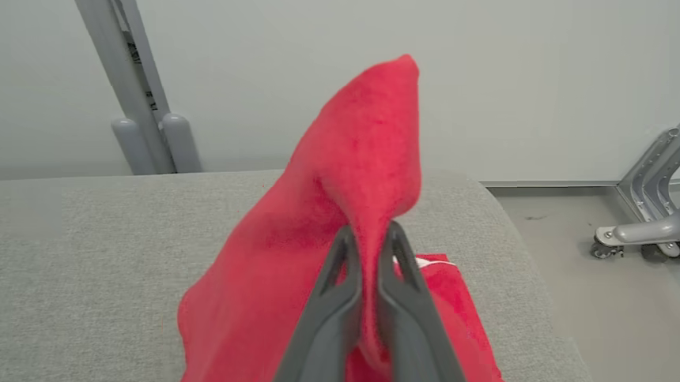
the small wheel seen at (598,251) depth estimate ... 0.795 m
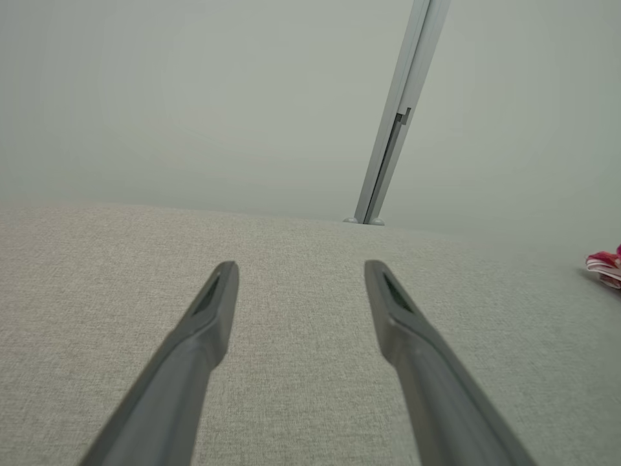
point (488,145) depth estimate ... 0.732 m
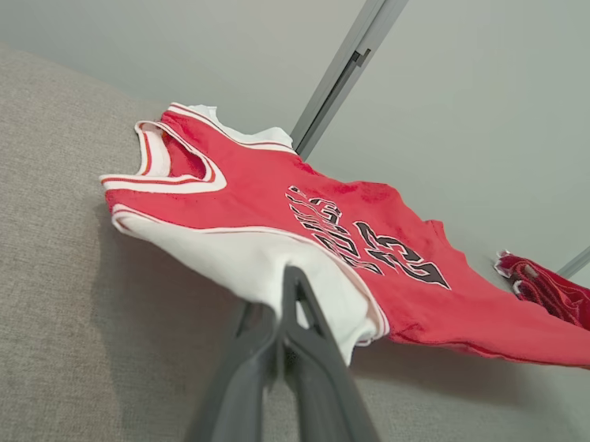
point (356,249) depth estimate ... 0.323 m
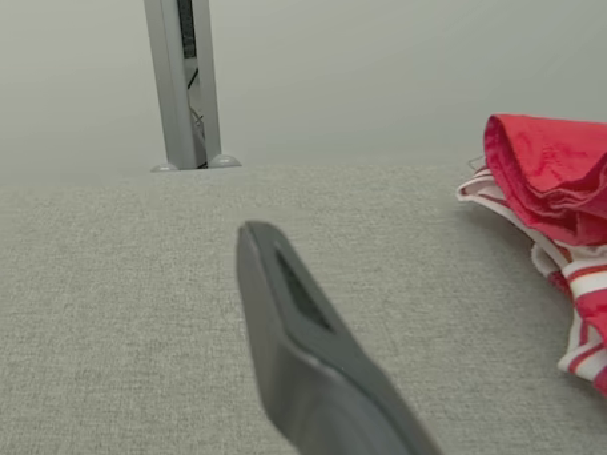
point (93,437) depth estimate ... 0.251 m
